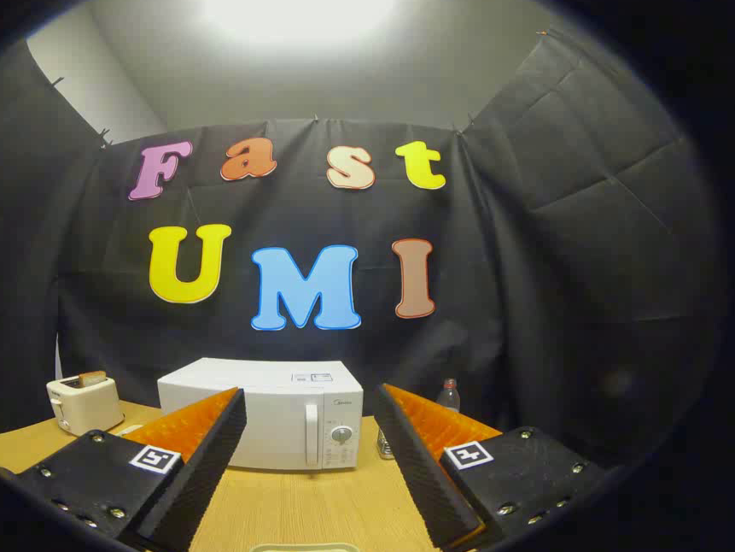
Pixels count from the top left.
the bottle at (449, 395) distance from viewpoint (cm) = 55.3
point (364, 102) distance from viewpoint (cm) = 193.2
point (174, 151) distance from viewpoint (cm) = 86.8
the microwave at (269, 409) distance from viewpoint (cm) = 42.3
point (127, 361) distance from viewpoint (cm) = 64.1
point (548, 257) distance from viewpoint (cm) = 69.8
